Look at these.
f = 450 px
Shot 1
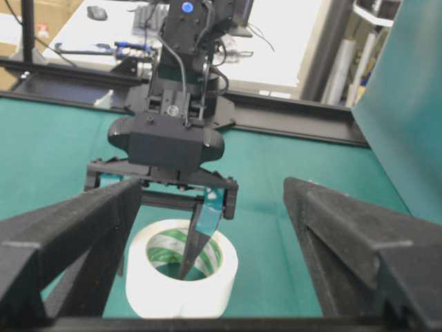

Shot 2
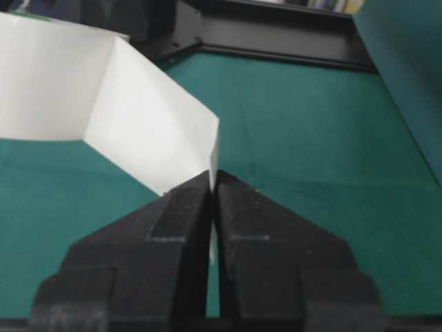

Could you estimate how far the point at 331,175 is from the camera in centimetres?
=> 37.9 cm
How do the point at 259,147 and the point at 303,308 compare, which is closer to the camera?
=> the point at 303,308
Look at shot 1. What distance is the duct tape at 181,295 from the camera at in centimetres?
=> 36.6 cm
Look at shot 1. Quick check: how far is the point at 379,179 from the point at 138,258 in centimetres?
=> 51.9 cm
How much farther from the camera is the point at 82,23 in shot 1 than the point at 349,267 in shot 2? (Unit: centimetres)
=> 143.9 cm
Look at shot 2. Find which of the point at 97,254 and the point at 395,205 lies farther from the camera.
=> the point at 395,205
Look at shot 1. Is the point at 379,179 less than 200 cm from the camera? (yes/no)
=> yes
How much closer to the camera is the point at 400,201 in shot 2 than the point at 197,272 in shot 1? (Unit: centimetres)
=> 10.2 cm
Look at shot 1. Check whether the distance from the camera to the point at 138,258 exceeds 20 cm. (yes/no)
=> yes
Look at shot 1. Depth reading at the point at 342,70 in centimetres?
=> 311.9 cm
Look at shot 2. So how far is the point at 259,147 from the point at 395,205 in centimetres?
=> 12.2 cm
